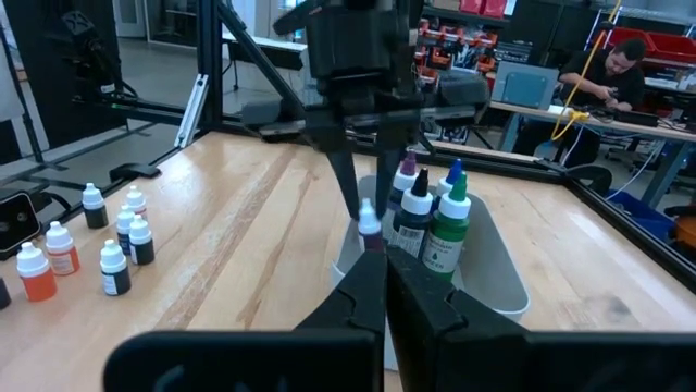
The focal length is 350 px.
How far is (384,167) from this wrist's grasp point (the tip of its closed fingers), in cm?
16.1

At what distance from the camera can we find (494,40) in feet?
6.80

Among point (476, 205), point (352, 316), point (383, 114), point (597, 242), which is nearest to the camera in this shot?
point (352, 316)

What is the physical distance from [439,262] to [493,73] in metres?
2.14

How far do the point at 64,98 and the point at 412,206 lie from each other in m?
2.77

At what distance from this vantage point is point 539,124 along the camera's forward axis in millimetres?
2347

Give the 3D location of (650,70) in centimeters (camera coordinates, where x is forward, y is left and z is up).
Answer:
(356.5, -307.0, 129.7)

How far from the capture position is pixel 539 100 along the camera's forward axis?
209.4cm

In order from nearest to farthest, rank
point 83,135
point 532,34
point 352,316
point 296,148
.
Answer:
point 352,316 → point 296,148 → point 83,135 → point 532,34

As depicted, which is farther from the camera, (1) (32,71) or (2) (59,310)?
(1) (32,71)

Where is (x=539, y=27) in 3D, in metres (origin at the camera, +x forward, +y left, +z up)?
(3.977, -2.164, 1.928)

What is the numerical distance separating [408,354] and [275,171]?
1.688 ft

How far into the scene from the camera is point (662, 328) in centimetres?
35.5

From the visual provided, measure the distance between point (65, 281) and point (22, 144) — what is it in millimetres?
2581

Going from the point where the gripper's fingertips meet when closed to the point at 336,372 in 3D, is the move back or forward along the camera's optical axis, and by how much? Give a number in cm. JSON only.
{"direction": "back", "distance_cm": 7.3}

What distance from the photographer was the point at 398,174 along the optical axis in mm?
357

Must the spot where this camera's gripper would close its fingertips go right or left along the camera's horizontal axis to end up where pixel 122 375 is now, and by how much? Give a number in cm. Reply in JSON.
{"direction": "left", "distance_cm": 3.4}

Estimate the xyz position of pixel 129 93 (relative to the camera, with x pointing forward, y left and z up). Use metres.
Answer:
(0.740, 0.463, 0.221)

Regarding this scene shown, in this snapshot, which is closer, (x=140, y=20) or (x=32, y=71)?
(x=32, y=71)

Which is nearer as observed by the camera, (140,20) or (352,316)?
(352,316)

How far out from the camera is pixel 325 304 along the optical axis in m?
0.07

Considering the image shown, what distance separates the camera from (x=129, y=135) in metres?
2.84

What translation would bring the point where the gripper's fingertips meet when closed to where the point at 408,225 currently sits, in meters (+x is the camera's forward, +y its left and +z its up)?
(0.218, -0.044, -0.007)

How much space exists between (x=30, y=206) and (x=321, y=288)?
0.28 m

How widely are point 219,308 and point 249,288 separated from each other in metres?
0.04

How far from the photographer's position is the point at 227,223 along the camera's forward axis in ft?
1.36

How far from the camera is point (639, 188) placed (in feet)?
9.61
